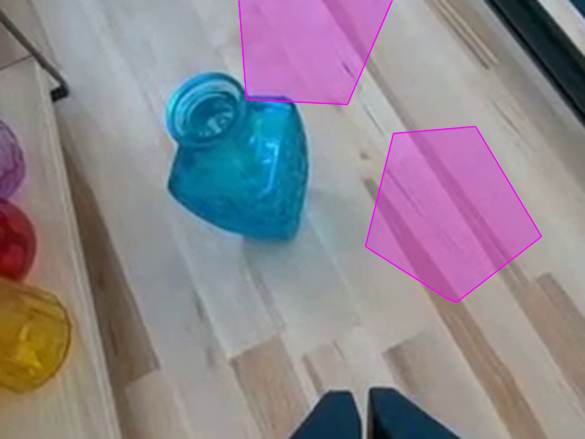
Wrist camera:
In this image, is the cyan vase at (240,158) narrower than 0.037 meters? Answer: No.
